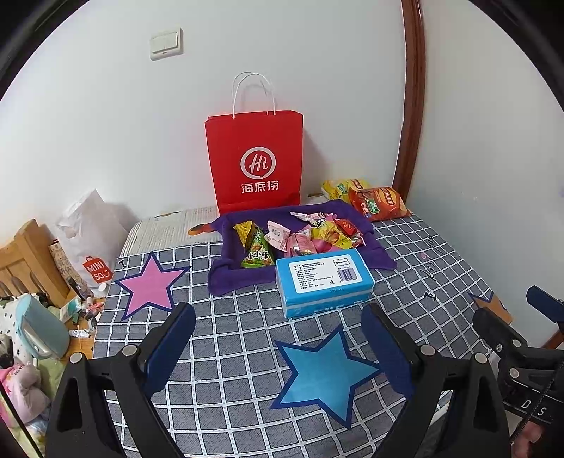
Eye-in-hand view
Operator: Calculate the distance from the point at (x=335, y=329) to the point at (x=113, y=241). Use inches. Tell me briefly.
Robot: They're about 24.0 inches apart.
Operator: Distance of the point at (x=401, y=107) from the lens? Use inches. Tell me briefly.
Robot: About 22.9 inches from the camera.
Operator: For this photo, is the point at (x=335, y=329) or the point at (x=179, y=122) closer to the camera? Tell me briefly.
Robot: The point at (x=335, y=329) is nearer the lens.
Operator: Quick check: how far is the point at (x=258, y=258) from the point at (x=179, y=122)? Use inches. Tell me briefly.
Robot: I get 16.5 inches.
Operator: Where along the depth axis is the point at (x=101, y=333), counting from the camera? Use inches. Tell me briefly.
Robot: 11.1 inches, roughly.
